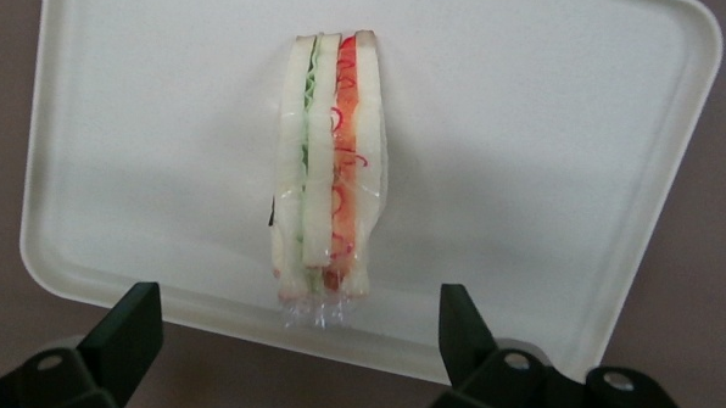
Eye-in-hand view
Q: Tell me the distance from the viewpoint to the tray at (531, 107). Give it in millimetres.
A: 277 millimetres
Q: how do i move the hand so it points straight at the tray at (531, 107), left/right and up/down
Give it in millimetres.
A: 126 millimetres to the right and 51 millimetres up
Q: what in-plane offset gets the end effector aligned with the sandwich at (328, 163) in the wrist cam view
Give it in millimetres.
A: 7 millimetres to the right and 31 millimetres up
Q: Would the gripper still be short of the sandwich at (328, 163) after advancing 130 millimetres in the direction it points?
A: no
